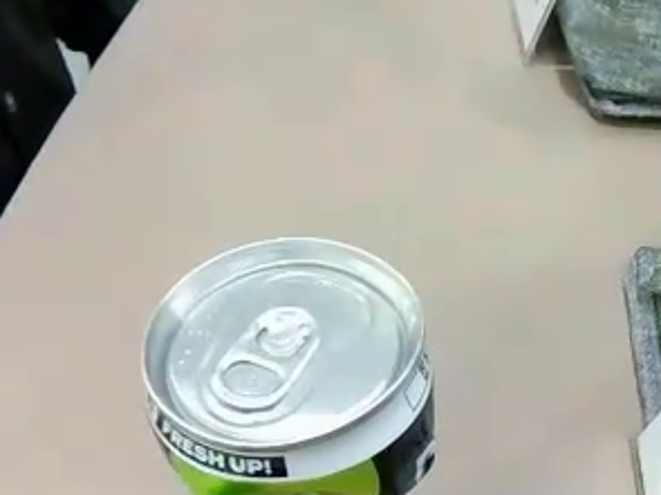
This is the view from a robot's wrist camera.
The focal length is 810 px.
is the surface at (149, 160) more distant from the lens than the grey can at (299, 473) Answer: Yep.
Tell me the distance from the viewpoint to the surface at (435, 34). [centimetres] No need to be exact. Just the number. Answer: 50
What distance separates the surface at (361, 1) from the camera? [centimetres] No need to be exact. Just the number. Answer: 55
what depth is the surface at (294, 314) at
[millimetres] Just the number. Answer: 155
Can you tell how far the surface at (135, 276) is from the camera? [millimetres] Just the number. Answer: 358
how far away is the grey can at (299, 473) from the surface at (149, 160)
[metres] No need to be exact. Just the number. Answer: 0.31
